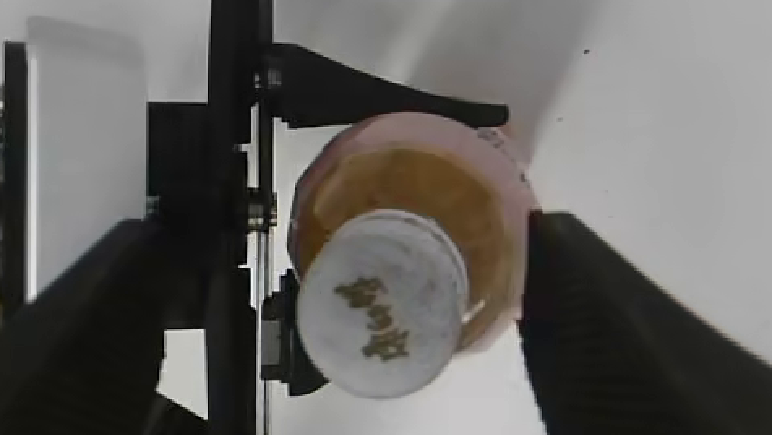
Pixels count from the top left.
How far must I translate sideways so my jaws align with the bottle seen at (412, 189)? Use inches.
Right by 0.5 in
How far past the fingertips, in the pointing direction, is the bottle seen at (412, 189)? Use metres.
Around 0.028 m
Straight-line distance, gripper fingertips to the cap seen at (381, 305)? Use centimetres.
Around 1.0 cm
